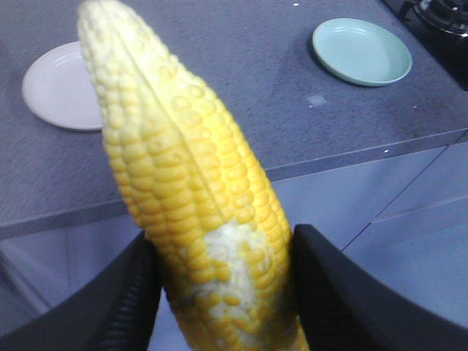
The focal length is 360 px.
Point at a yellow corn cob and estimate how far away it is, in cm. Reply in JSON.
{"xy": [183, 190], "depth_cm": 9.3}
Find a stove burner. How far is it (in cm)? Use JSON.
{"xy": [439, 14], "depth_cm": 81.7}
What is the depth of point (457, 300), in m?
1.445
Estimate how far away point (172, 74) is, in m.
0.096
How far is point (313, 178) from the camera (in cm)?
61.9
